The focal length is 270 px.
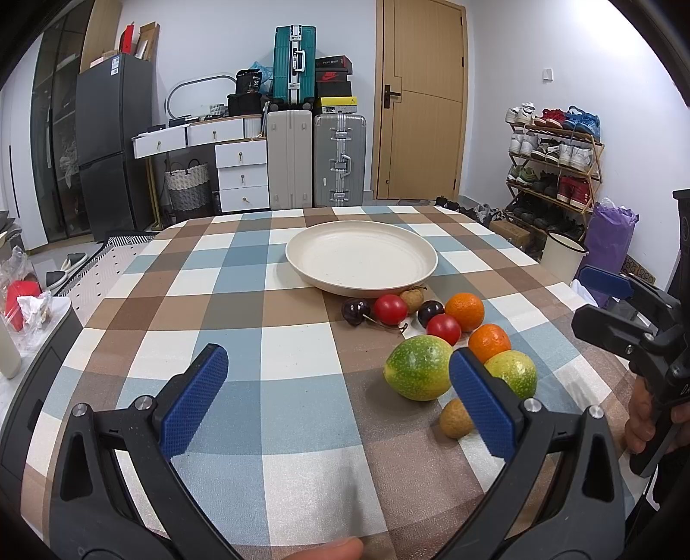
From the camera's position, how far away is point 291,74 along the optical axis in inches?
52.67

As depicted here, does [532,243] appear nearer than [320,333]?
No

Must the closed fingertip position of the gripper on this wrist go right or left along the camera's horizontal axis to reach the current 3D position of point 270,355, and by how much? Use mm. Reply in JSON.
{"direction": "left", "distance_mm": 57}

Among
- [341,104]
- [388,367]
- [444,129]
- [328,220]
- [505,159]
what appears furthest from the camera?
[444,129]

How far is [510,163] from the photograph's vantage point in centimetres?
167.3

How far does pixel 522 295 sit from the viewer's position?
29.4 cm

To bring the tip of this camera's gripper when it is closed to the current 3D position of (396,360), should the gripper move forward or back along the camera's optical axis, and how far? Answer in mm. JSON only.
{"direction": "forward", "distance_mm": 35}

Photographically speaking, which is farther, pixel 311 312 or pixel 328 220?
pixel 328 220

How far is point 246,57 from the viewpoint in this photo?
4.844 feet

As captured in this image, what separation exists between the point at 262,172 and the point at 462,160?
190.4 centimetres

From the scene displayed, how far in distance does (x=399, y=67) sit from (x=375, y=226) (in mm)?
2178

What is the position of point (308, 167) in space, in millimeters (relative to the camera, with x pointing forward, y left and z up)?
(1650, 189, 668)

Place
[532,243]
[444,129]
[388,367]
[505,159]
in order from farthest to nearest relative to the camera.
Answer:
[444,129], [505,159], [532,243], [388,367]

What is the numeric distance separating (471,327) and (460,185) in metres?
2.61

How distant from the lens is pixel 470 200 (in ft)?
7.55

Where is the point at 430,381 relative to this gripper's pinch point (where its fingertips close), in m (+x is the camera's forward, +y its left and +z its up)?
(0.022, -0.060, -0.037)

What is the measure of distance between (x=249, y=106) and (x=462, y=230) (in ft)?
5.19

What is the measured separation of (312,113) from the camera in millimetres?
1477

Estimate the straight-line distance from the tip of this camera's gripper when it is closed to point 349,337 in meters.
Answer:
0.11

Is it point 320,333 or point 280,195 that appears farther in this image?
point 280,195

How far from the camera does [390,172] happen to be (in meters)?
2.24

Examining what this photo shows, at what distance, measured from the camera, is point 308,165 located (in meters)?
1.64

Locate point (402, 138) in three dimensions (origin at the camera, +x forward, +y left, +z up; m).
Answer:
(2.094, -0.568, 1.151)

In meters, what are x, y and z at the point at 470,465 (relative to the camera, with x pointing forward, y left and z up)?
(0.122, -0.088, -0.130)

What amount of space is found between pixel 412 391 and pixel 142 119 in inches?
92.58

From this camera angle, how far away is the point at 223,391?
0.575 ft
